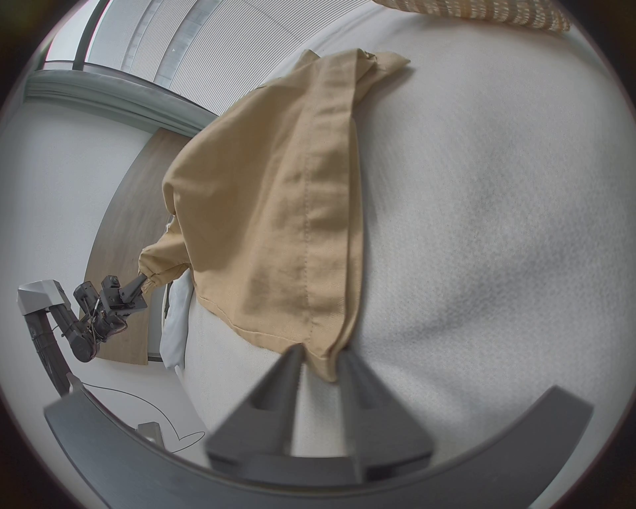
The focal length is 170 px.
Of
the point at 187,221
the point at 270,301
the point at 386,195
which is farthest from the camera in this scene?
the point at 187,221

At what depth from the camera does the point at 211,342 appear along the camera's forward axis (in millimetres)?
178

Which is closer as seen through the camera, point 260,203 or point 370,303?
point 370,303

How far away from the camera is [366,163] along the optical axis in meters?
0.080

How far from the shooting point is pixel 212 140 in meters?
0.110

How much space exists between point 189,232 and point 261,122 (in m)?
0.128

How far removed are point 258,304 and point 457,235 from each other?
0.107m

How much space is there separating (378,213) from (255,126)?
0.116 m

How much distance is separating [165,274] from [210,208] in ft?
0.737

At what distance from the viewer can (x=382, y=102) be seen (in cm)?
7.9

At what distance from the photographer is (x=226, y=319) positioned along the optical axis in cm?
14.8

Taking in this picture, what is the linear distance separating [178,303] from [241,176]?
1.208ft

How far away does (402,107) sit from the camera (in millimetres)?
69

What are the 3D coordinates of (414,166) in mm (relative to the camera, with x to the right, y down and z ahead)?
(41, -37, 61)

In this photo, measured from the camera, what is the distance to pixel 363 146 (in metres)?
0.084

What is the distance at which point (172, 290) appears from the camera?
35.1 cm

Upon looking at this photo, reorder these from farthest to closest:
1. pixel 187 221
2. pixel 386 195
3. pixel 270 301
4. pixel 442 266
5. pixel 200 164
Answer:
1. pixel 187 221
2. pixel 200 164
3. pixel 270 301
4. pixel 386 195
5. pixel 442 266

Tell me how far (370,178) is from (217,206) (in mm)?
131

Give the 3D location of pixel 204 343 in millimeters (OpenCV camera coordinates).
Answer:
(-155, 122, 196)

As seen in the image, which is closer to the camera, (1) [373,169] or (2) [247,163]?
(1) [373,169]

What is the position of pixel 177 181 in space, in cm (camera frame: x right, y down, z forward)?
(-12.7, -6.7, 12.2)

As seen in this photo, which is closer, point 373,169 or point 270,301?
point 373,169

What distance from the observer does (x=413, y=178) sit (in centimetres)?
6.1
